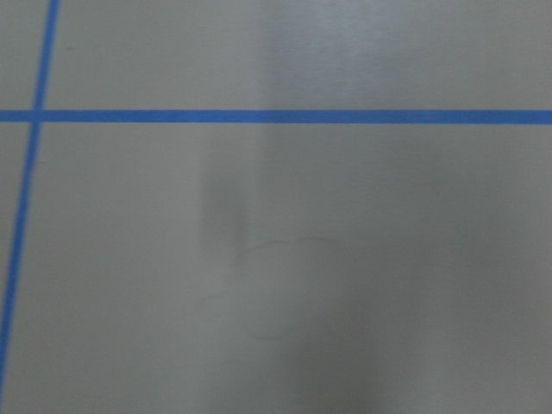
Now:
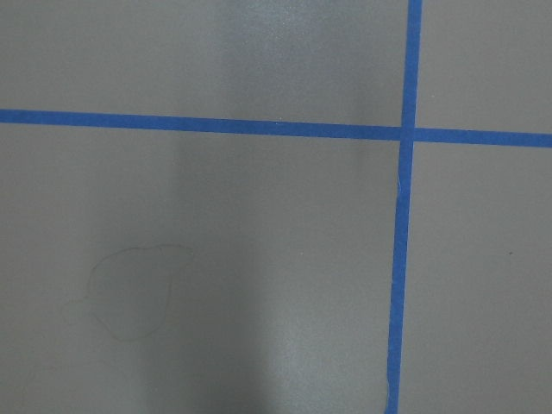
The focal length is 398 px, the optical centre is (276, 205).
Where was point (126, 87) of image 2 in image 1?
[255, 86]
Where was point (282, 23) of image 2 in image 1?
[408, 17]
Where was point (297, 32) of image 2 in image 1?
[424, 24]
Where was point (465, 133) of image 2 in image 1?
out of view
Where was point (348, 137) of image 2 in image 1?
[484, 124]
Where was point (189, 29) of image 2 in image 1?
[316, 29]
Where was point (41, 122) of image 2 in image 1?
[175, 121]
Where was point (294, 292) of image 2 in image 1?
[432, 289]
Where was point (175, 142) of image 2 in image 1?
[302, 136]
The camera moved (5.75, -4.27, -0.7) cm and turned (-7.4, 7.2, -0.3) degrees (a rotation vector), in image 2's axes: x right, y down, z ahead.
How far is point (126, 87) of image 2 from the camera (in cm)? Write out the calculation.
In image 1: (255, 86)
Lens distortion: small
Corrected for the turn = (255, 86) rotated by (7.4, -7.2, 0.3) degrees = (203, 25)
Disparity in x = 203 - 126 = 77 px
Pixels from centre = 203 - 276 = -73 px
Depth = (focal length × move right - pixels from centre × move ahead) / disparity = (398 × 5.75 - (-73) × (-0.7)) / 77 = (2288.5 - 51.1) / 77 = 2237.4 / 77 = 29.1 cm
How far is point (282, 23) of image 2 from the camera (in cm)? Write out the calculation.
In image 1: (408, 17)
Lens distortion: small
Corrected for the turn = (408, 17) rotated by (7.4, -7.2, 0.3) degrees = (363, -42)
Disparity in x = 363 - 282 = 81 px
Pixels from centre = 363 - 276 = 87 px
Depth = (focal length × move right - pixels from centre × move ahead) / disparity = (398 × 5.75 - 87 × (-0.7)) / 81 = (2288.5 - (-60.9)) / 81 = 2349.4 / 81 = 29.0 cm
